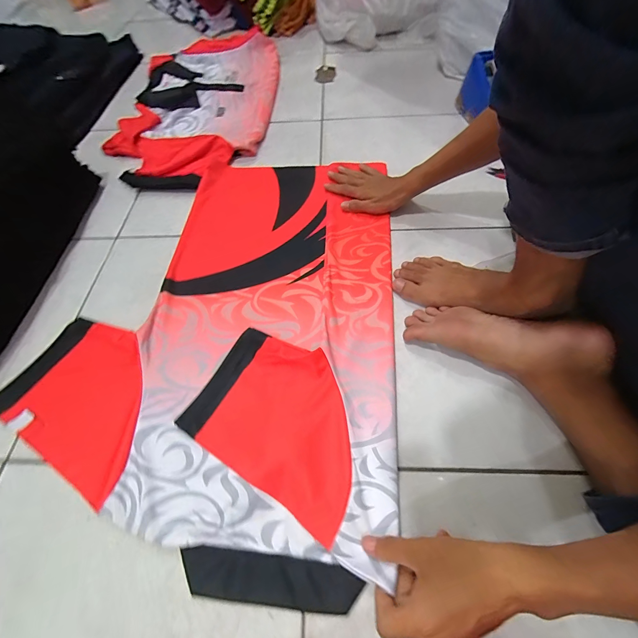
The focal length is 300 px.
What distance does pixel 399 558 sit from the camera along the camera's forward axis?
0.290 meters

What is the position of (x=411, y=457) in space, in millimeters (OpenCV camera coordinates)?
(115, 172, 368)

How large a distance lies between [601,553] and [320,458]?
0.844ft

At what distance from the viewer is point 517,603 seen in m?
0.240

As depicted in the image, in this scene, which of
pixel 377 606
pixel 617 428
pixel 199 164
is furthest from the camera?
pixel 199 164

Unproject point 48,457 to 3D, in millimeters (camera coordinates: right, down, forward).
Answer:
(-355, 181, 388)

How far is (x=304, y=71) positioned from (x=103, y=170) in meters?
0.656

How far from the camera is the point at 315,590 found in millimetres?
303

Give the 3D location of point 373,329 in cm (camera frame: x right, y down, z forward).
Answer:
(8.3, 1.6, 44.7)

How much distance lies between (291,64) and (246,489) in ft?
3.757

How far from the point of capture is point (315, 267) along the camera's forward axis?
1.717 feet

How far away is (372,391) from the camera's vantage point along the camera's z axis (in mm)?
400

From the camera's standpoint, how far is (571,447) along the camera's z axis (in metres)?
0.360

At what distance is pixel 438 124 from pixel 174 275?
2.382ft

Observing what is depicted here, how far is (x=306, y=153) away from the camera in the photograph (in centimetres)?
69.0

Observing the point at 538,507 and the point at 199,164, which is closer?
the point at 538,507

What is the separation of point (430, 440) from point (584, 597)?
172 mm

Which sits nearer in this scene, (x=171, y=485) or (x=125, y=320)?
(x=171, y=485)

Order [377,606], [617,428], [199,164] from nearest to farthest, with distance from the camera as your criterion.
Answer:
[377,606]
[617,428]
[199,164]

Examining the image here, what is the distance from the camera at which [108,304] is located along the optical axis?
1.660 feet

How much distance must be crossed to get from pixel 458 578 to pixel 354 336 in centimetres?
28.2

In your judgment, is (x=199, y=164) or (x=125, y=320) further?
(x=199, y=164)

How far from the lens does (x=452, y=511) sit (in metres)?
0.334
